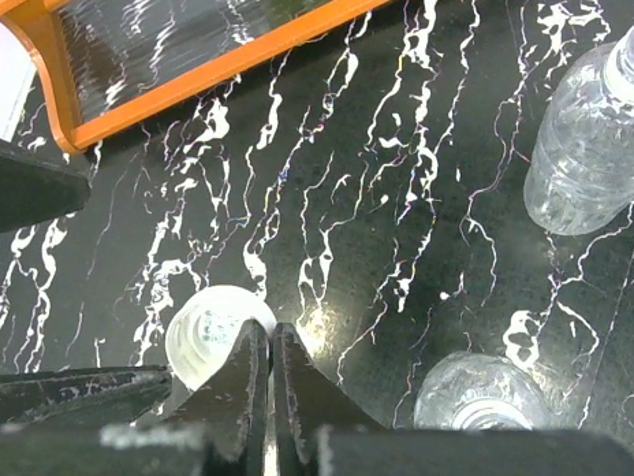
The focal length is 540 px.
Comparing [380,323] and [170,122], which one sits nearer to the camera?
[380,323]

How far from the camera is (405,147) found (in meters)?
0.45

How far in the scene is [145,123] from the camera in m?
0.52

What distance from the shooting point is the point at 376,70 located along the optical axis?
466mm

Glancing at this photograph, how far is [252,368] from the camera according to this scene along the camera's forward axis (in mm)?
106

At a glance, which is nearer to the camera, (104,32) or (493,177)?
(493,177)

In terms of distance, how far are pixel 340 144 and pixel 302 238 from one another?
8.6 cm

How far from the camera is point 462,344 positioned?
0.41 metres

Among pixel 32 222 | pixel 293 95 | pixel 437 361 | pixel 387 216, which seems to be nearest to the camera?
pixel 32 222

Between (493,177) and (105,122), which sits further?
(105,122)

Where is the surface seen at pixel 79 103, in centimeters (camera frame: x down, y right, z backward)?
(-13.8, -24.4, -53.9)

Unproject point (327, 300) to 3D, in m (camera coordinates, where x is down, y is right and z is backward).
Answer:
(0.051, 0.008, -0.438)

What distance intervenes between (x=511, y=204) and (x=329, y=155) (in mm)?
150

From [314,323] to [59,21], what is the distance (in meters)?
0.42

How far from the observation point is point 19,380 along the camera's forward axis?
0.391 ft

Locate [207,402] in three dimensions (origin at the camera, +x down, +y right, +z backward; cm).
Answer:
(2.8, -1.9, -8.8)

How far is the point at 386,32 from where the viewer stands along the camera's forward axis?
1.545 feet

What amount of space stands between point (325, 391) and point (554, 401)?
344 millimetres

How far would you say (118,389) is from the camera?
0.456 feet

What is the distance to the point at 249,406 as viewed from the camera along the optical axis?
8.7 centimetres

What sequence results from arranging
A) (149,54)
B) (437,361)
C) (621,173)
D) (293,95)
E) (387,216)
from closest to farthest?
(621,173), (437,361), (387,216), (293,95), (149,54)

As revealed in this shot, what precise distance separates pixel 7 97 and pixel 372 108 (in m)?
0.41

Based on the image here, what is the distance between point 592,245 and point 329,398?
0.36m
